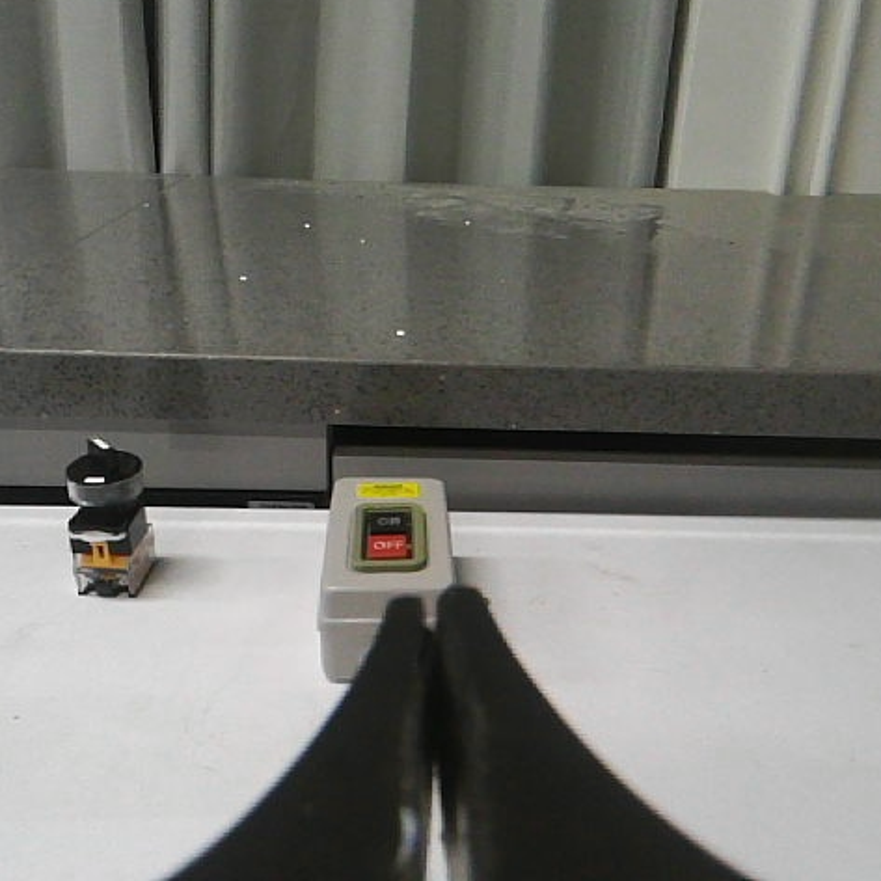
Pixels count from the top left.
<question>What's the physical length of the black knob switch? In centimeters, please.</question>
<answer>7.7 centimetres</answer>
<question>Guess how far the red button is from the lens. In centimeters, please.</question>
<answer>40.6 centimetres</answer>
